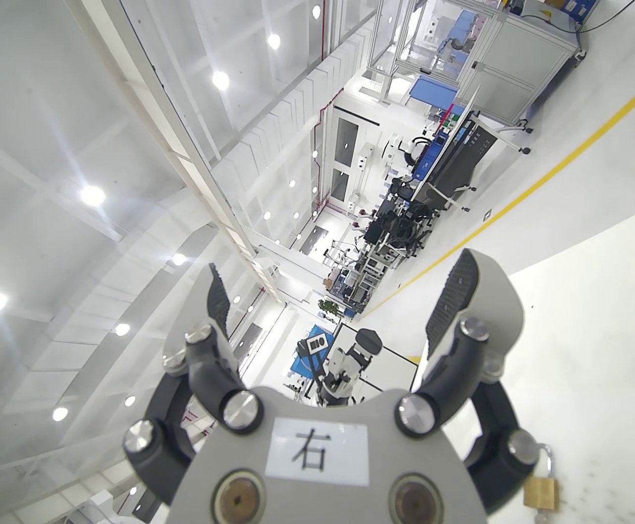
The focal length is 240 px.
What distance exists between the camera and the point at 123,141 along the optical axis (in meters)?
2.797

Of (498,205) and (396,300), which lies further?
(396,300)

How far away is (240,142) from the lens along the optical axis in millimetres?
4104

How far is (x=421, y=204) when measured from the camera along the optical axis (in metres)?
4.688

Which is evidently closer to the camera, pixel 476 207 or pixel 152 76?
pixel 152 76

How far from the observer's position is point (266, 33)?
148.60 inches

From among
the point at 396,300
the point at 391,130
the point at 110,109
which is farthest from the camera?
the point at 391,130

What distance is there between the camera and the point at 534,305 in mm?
425

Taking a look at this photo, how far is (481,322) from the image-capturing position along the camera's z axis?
0.279 ft

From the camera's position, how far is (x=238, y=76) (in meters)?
3.810

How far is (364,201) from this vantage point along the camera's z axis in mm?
7649

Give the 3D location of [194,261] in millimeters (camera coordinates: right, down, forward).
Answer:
(-2579, 173, 4546)

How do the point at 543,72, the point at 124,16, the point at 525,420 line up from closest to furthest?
the point at 525,420 < the point at 124,16 < the point at 543,72

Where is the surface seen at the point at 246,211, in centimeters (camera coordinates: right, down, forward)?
(-188.3, -97.2, 560.6)

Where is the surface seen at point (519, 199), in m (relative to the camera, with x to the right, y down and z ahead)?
(1.754, -0.487, 2.143)

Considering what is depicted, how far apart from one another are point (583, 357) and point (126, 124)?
13.294ft

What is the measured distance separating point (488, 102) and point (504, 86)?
0.238 meters

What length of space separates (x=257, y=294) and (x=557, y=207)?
7337mm

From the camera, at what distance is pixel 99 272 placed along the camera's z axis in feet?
9.515

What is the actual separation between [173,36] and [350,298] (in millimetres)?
5971

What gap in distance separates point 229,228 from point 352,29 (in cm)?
563.3

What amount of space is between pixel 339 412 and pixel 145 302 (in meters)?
4.856

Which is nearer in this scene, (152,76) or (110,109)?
(152,76)
